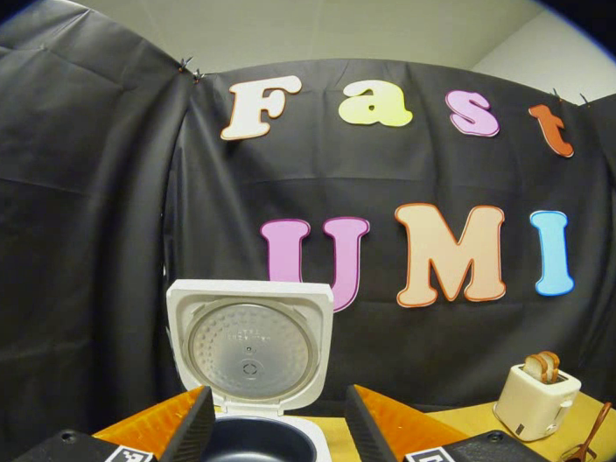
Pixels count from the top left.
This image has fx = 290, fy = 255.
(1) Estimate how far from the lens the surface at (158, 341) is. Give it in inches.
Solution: 28.9 inches
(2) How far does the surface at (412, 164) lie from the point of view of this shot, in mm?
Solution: 767 millimeters
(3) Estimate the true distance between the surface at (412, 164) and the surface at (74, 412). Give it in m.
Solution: 1.200 meters
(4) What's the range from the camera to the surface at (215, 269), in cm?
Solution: 82.1 centimeters
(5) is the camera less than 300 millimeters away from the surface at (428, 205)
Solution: No
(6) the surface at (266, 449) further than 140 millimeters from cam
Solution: Yes
